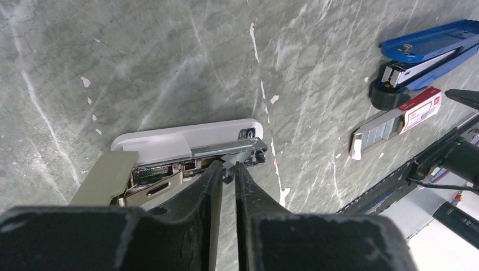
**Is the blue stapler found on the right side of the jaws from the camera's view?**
yes

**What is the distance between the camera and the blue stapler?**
8.1in

